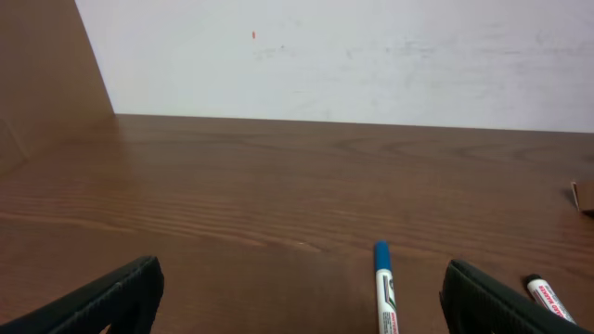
* **the point at [140, 190] camera distance:** 43 centimeters
* **the point at [226, 73] z distance from camera:** 62 centimeters
* **the point at [148, 180] → the point at [140, 190] length:** 3 centimeters
* **the point at [508, 19] depth:** 48 centimeters
* **lens-to-point at [154, 274] distance:** 10 centimeters
* **the point at [11, 224] depth value:** 38 centimeters
* **depth to the point at [572, 66]:** 49 centimeters
* **true distance the point at [154, 274] to the point at [508, 19]:** 60 centimeters
